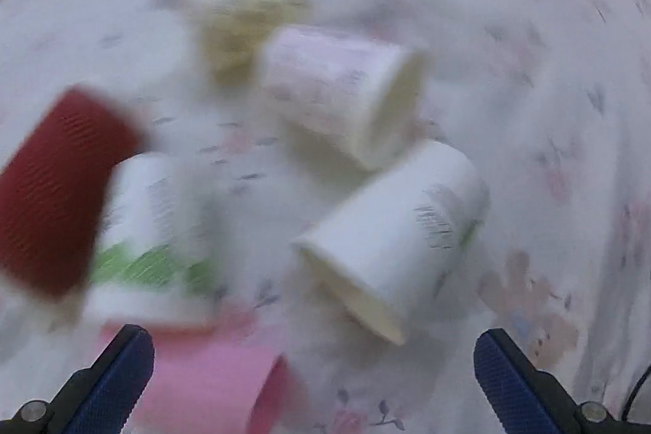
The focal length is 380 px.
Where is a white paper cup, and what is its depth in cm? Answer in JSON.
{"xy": [387, 250], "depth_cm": 14.4}
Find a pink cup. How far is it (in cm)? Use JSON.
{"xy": [212, 395], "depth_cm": 15.0}
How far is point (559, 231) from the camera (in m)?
0.20
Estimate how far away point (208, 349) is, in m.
0.17
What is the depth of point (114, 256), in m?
0.16
